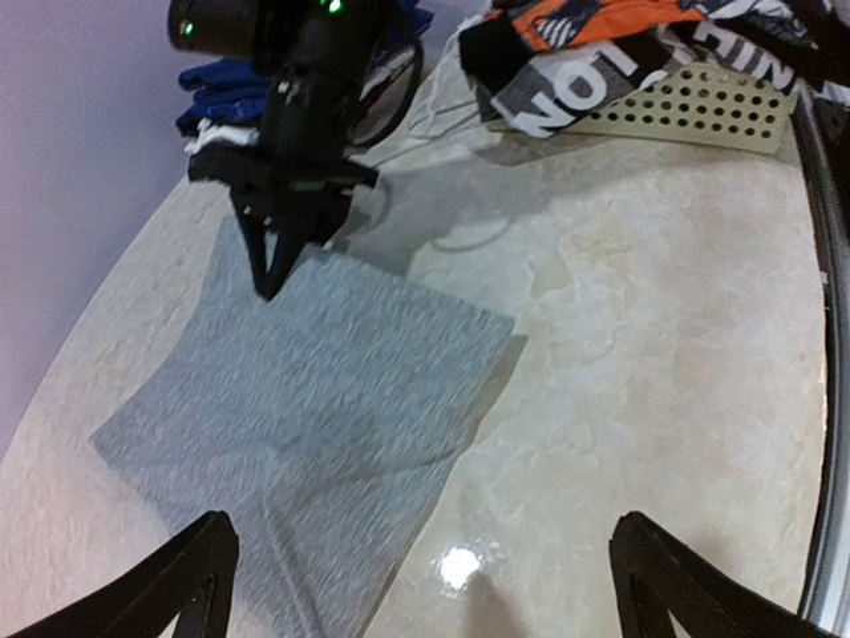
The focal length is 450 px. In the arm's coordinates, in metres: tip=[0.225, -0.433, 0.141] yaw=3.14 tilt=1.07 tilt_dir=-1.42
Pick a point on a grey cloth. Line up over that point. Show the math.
Grey cloth: pixel (308, 412)
Going straight down, the gripper lands at: (496, 569)
Offset right in the picture ≈ -0.111 m
Offset up in the picture ≈ 0.097 m
Picture right, in the arm's axes = (cos(yaw), sin(yaw)) = (cos(3.14), sin(3.14)) = (-1.000, 0.002)
Picture up, in the arm's axes = (-sin(yaw), cos(yaw)) = (-0.002, -1.000)
Move = offset right * picture right + offset up * picture up = -0.111 * (-1.000, 0.002) + 0.097 * (-0.002, -1.000) = (0.111, -0.097) m
Target = tip + move = (0.225, -0.433) + (0.111, -0.097) = (0.336, -0.530) m
Distance to move = sqrt(0.111^2 + (-0.097)^2) = 0.147 m
Lined up before moving (within 0.02 m)? 0.147 >= 0.02, so no
